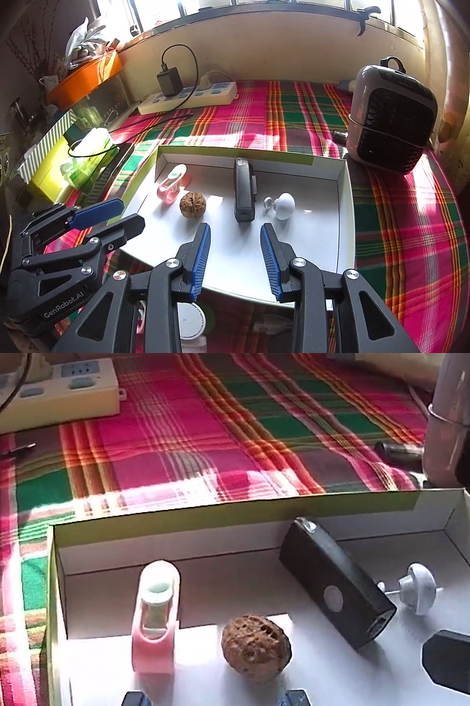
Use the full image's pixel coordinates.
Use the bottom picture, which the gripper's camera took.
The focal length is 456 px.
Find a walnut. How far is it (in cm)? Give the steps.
Pixel: (257, 644)
Endpoints: (229, 621), (280, 672)
Size in pixels = sqrt((280 - 229)^2 + (672 - 621)^2) = 72 px
Actual size ≈ 3.0 cm
Distance from the camera = focal length * actual size / size in pixels = 456 * 3.0 / 72 = 19.0 cm
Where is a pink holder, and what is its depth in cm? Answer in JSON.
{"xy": [156, 629], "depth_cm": 18.4}
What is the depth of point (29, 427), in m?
0.33
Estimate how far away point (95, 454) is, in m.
0.30
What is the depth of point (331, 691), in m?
0.19
